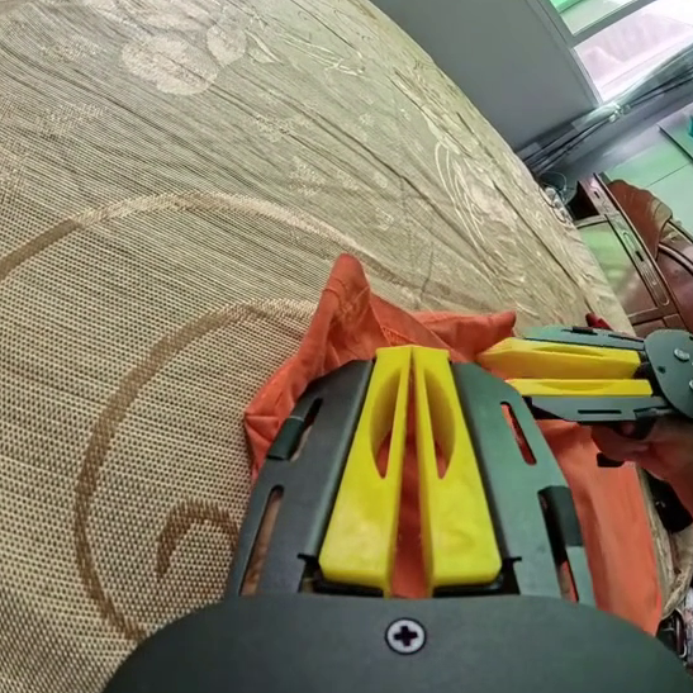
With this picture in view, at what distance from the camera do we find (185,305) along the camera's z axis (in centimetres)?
16.0

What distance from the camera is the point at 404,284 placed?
27.8cm

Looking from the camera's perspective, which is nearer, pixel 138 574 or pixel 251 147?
pixel 138 574

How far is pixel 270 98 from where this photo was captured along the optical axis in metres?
0.281

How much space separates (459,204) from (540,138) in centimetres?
250.3

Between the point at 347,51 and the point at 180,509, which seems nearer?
the point at 180,509

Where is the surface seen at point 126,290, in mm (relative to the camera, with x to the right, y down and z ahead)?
(-98, -24, 143)

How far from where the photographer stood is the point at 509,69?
5.824 feet

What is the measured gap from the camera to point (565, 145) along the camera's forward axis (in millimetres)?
2067

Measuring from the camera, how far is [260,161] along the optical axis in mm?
237

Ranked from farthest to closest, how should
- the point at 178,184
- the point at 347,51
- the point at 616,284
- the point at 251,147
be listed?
the point at 616,284 → the point at 347,51 → the point at 251,147 → the point at 178,184

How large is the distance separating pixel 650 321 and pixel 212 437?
1997 mm

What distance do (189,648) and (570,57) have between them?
2959 mm

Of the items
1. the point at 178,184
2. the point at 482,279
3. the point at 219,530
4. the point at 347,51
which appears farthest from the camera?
the point at 347,51

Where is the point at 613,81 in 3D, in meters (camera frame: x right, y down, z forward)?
(1.885, -2.044, 1.734)

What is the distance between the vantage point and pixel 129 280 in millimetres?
146

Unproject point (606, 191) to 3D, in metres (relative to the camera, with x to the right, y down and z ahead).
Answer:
(1.639, -1.039, 1.793)

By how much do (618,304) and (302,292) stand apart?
6.205ft

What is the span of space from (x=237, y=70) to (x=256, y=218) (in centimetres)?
18.6

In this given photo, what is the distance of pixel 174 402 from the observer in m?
0.138

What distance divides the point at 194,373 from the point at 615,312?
181.3cm

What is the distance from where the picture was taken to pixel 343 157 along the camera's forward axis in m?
0.311

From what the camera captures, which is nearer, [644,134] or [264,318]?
[264,318]
